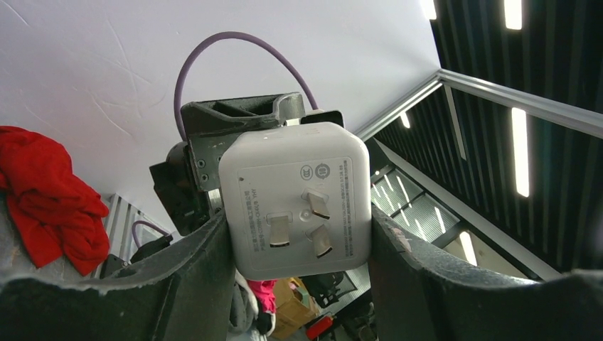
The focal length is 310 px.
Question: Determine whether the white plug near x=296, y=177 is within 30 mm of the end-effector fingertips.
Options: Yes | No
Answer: No

